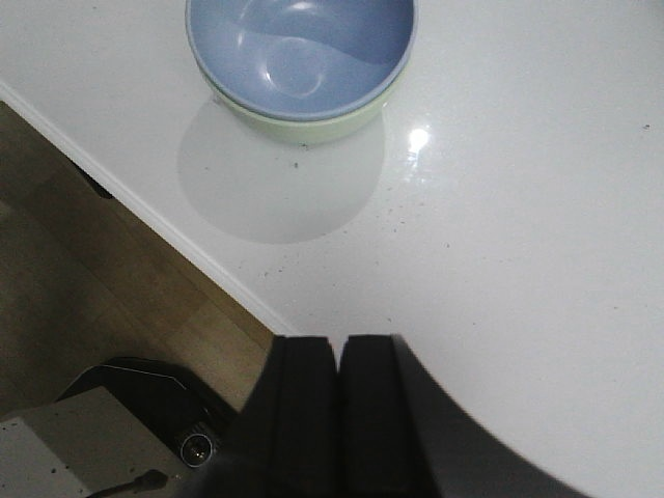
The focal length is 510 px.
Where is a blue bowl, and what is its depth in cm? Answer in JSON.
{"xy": [288, 59], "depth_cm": 35.4}
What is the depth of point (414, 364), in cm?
10.3
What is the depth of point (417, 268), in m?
0.319
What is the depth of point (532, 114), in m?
0.359
